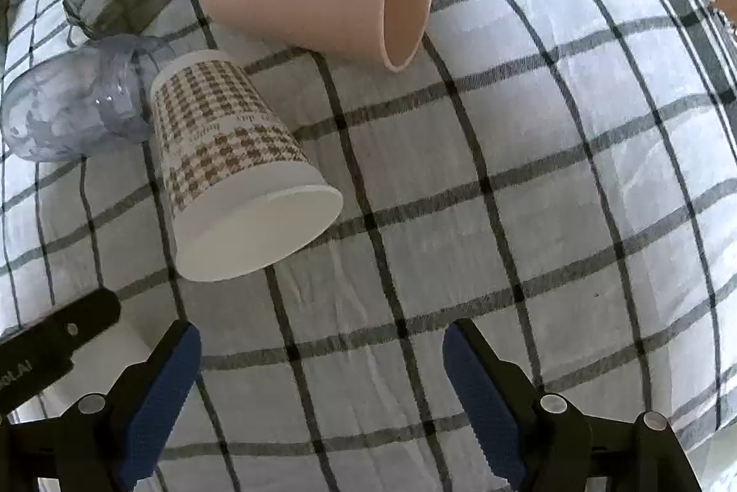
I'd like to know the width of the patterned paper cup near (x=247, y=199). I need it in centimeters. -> 5.6
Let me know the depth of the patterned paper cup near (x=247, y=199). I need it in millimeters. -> 130
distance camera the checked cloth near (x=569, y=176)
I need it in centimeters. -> 16.3
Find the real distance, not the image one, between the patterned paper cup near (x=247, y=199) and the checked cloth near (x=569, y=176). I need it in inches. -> 6.0
